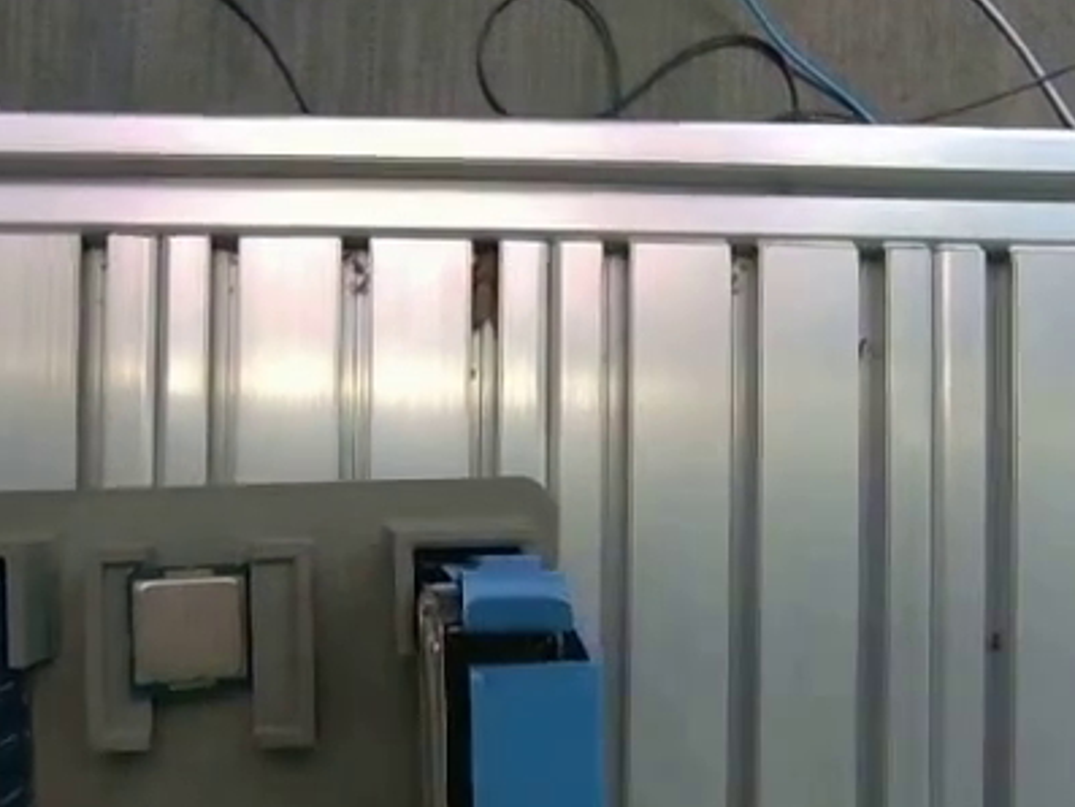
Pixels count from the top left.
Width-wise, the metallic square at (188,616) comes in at 3.1cm.
